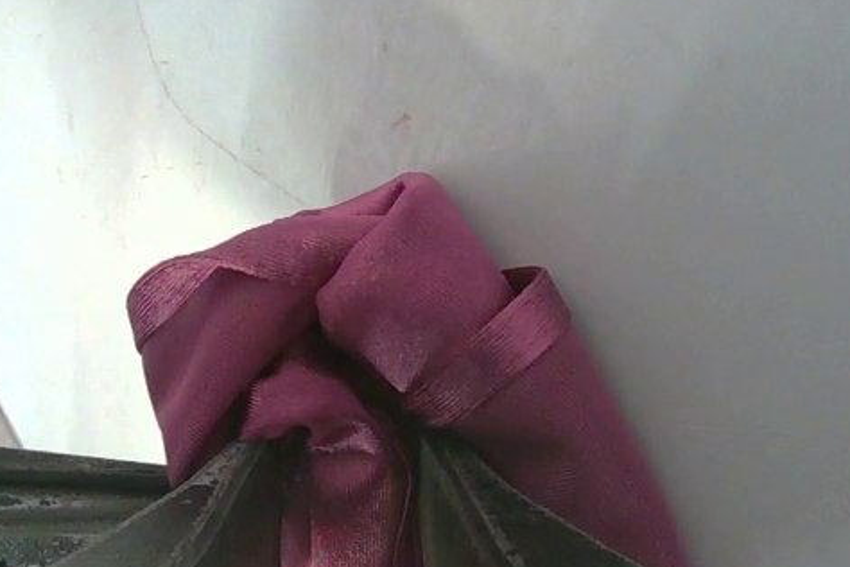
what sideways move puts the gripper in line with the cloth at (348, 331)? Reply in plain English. About 0.1 cm right, I think.
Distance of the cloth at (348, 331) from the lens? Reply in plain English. That's 12.7 cm.
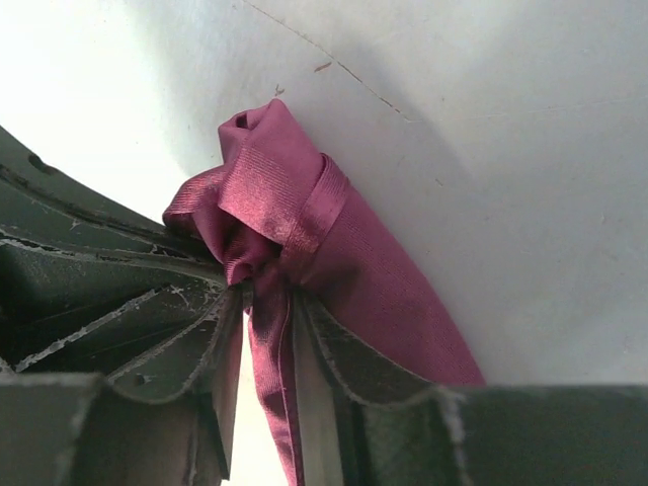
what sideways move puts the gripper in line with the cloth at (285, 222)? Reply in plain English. About 0.5 cm right, I think.
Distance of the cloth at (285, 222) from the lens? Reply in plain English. That's 11.8 cm.
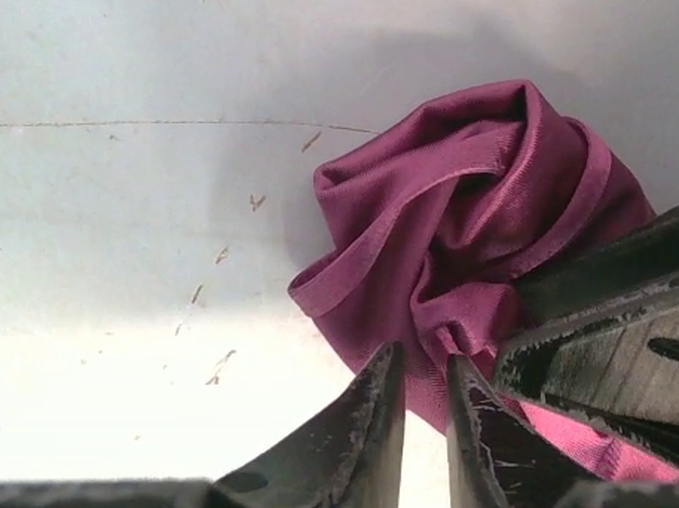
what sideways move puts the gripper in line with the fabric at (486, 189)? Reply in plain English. About 1.5 cm right, I think.
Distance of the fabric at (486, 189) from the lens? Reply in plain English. That's 14.8 cm.
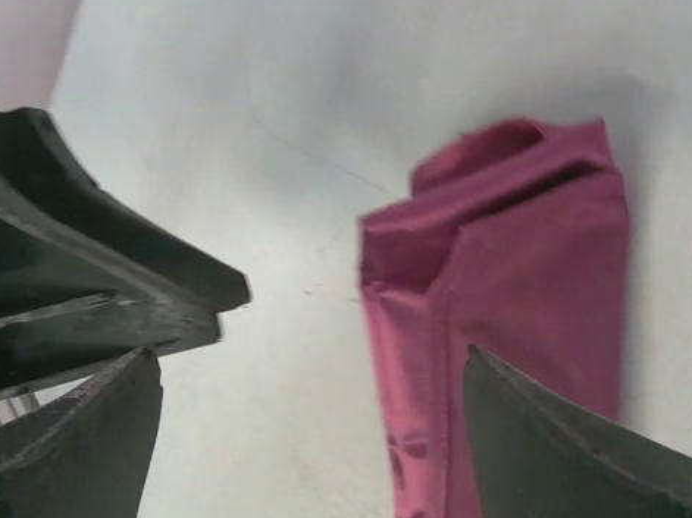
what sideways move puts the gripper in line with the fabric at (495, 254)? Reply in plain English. About 6.5 cm right, I think.
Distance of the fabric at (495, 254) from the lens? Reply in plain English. That's 22.3 cm.
